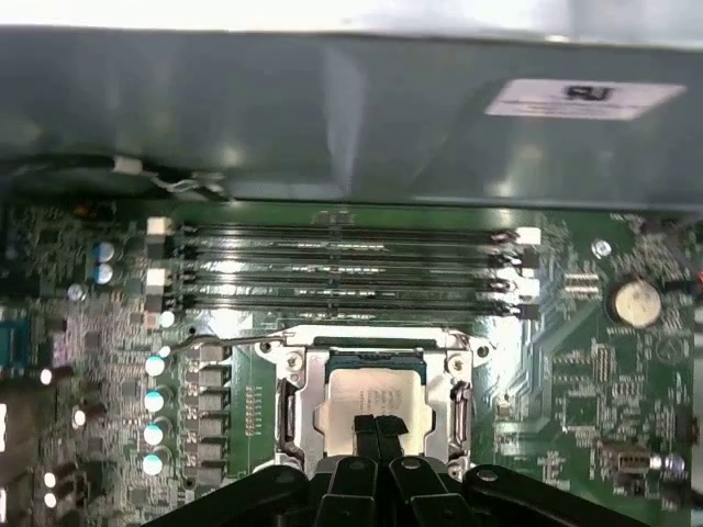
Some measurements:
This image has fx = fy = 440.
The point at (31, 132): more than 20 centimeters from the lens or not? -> No.
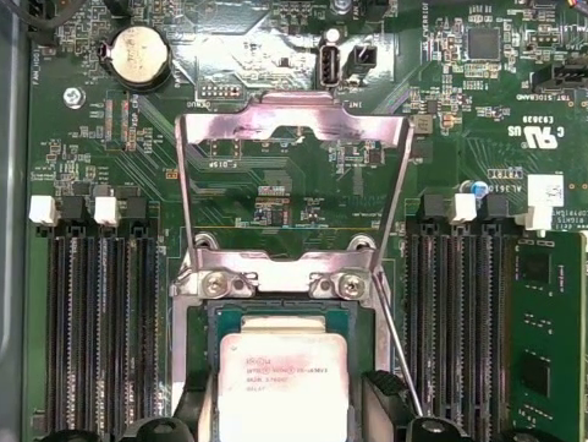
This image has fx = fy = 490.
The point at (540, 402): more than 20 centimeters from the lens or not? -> No.
